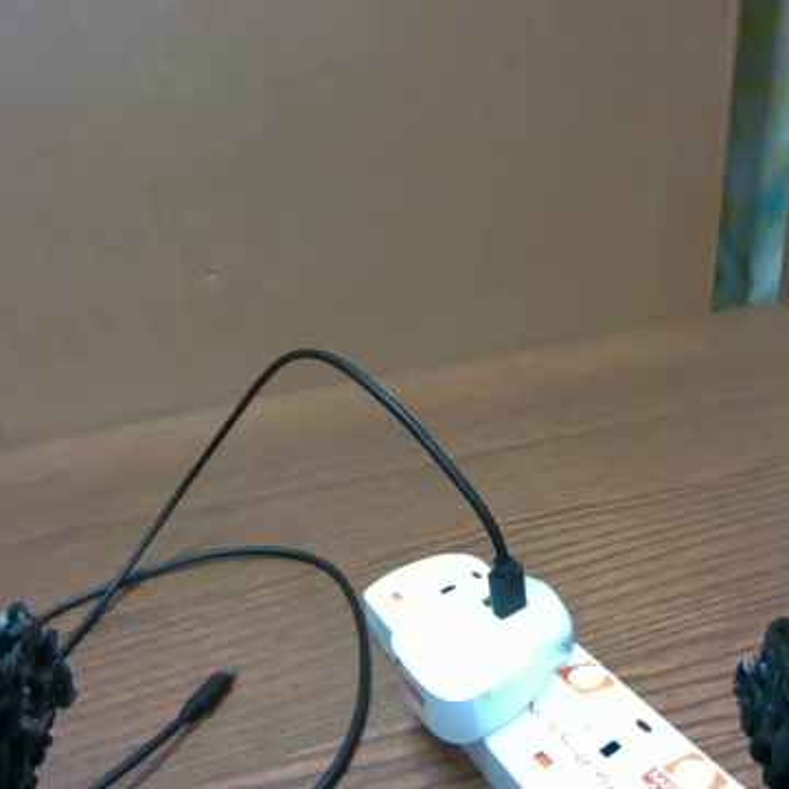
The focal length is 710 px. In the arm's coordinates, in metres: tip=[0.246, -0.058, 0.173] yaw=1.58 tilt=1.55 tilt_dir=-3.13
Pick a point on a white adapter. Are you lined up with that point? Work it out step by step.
White adapter: at (476, 658)
Going straight down, the gripper lands: below the picture
Offset right in the picture ≈ 0.009 m
Offset up in the picture ≈ 0.124 m
Picture right, in the arm's axes = (cos(yaw), sin(yaw)) = (cos(1.58), sin(1.58)) = (-0.009, 1.000)
Picture up, in the arm's axes = (-sin(yaw), cos(yaw)) = (-1.000, -0.009)
Move = offset right · picture right + offset up · picture up = 0.009 · (-0.009, 1.000) + 0.124 · (-1.000, -0.009) = (-0.124, 0.008) m
Target = tip + move = (0.246, -0.058) + (-0.124, 0.008) = (0.122, -0.050) m
Length of the move = √((-0.124)² + 0.008²) = 0.124 m
Lined up (within 0.02 m)? 0.124 ≥ 0.02, so no
